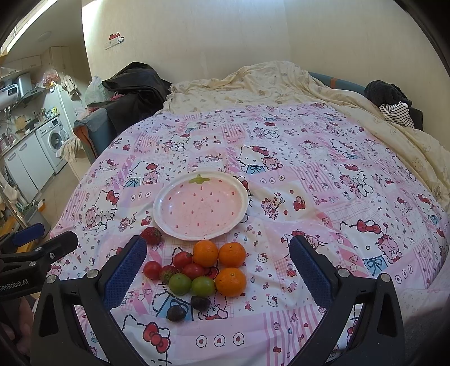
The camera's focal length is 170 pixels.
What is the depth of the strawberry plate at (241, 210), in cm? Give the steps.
Actual span: about 19.7 cm
Edge pixels: (153, 211), (248, 200)
Span in the image = sqrt((248 - 153)^2 + (211 - 200)^2) = 96 px
Distance = focal length * actual span / span in the image = 170 * 19.7 / 96 = 34.9 cm
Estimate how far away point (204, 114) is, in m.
0.869
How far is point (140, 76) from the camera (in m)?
1.035
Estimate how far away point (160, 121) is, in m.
0.747
